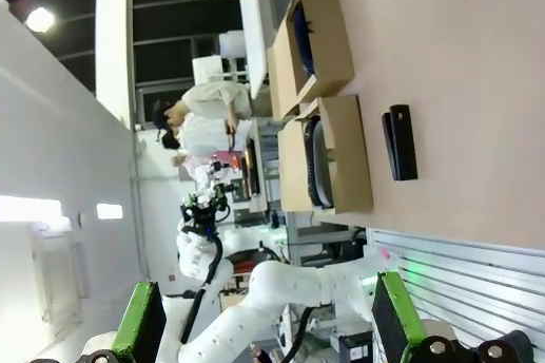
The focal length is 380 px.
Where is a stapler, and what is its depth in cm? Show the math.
Location: (400, 140)
Edge pixels: (394, 104), (404, 181)
Size in pixels = √((404 - 394)² + (181 - 104)²) = 78 px
True size ≈ 12.2 cm
Distance from the camera = focal length · true size / size in pixels = 380 · 12.2 / 78 = 59.4 cm
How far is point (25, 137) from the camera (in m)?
2.603
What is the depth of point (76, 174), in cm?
360.3
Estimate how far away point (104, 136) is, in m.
4.656
